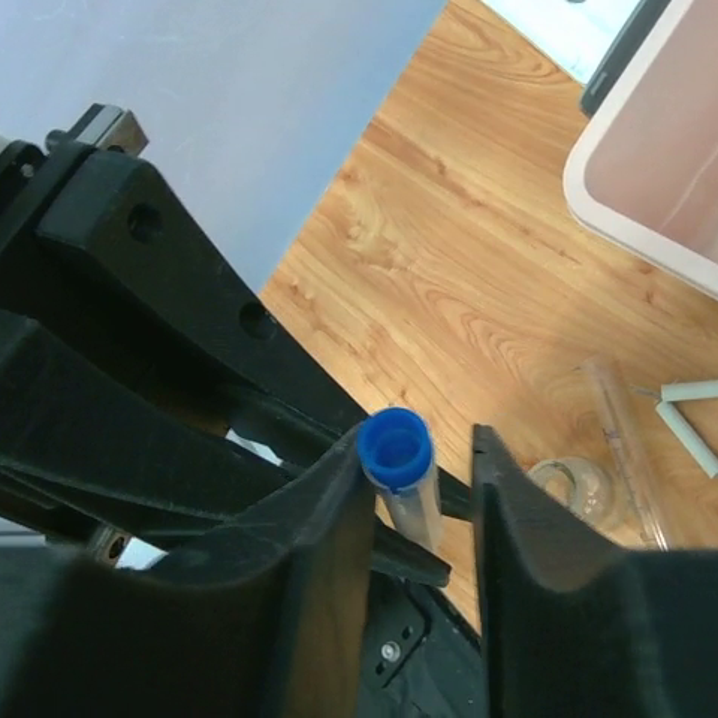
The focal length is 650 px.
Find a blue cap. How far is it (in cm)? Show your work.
Pixel: (392, 442)
Opposite edges: (381, 412), (409, 486)
Apparent size = sqrt((409 - 381)^2 + (486 - 412)^2) = 79 px
Physical size: about 1.5 cm
Depth = focal length * physical size / apparent size = 650 * 1.5 / 79 = 12.3 cm
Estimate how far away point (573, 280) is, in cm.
47.0
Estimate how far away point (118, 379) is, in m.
0.138
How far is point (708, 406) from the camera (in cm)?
40.0
